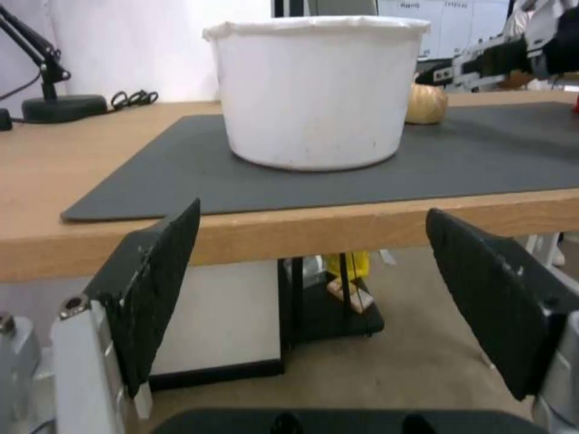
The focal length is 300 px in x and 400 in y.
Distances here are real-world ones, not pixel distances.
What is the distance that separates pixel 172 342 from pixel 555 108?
1144mm

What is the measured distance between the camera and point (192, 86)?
79.5 centimetres

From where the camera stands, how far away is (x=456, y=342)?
1270 millimetres

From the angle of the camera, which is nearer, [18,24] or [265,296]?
[18,24]

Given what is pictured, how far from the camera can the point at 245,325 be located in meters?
1.035

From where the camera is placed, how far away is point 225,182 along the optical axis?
0.880ft

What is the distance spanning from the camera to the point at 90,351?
0.215ft

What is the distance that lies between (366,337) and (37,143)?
3.997 ft

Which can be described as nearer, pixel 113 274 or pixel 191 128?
pixel 113 274

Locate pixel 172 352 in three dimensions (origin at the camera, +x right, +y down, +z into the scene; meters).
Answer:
(-0.413, 0.356, 1.034)

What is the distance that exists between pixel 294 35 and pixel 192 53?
2.112 ft

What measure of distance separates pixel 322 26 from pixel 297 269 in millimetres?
1056

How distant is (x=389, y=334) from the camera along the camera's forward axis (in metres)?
1.309

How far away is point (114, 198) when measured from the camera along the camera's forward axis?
244 millimetres

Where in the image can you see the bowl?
(316, 90)

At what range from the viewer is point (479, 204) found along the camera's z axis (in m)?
0.232

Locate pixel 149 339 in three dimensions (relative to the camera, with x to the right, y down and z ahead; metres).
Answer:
(-0.043, 0.028, 0.089)

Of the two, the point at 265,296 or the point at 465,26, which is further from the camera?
the point at 465,26
